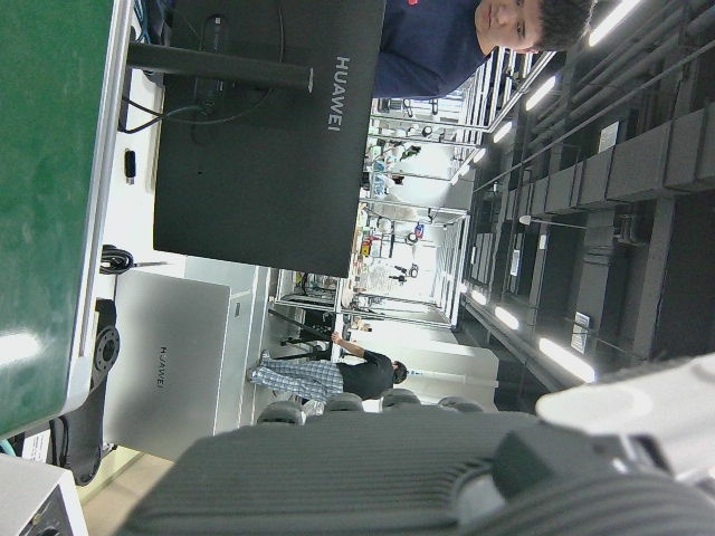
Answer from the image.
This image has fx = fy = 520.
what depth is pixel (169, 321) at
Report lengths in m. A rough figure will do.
Depth: 0.83m.
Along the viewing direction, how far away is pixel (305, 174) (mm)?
Around 734mm.
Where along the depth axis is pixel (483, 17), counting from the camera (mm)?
Pixel (483, 17) sits about 1005mm away.
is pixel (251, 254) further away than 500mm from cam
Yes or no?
Yes
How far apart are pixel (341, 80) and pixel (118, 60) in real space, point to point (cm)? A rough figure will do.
42cm or so.
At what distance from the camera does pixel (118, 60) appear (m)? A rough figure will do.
Its depth is about 0.34m.
